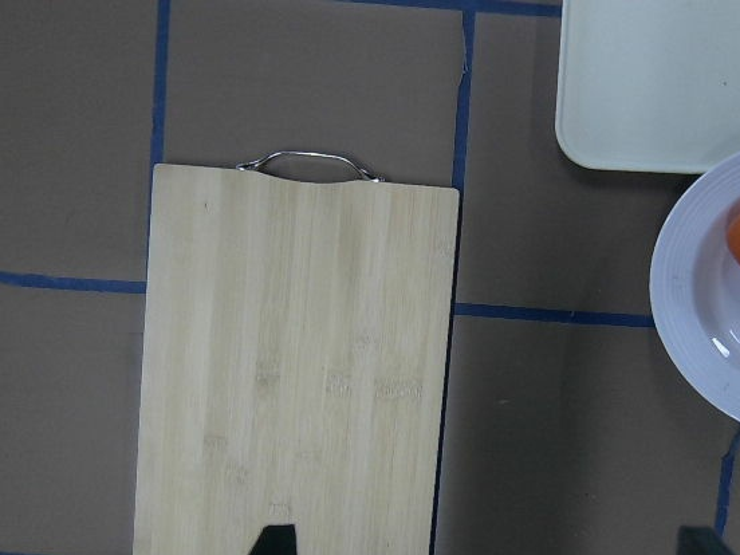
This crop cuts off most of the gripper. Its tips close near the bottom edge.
L/R offset from the gripper to the bamboo cutting board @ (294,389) = 12.7 centimetres left.
